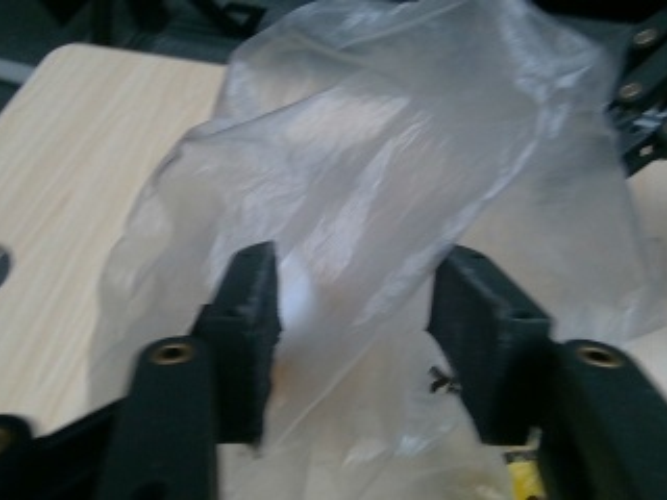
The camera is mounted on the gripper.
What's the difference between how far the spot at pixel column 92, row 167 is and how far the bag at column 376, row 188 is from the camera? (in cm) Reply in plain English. The spot at pixel column 92, row 167 sits 22.7 cm further back.
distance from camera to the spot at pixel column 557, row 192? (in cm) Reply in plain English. Roughly 18.0 cm.
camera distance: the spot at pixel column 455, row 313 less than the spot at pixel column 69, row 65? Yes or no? Yes
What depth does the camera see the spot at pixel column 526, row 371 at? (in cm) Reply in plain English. That's 7.5 cm.
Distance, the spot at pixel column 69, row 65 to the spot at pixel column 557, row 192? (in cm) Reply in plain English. I'd say 46.2 cm.
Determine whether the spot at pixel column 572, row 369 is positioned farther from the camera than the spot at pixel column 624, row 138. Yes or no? No
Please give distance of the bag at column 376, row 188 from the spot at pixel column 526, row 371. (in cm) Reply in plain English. Approximately 8.8 cm.
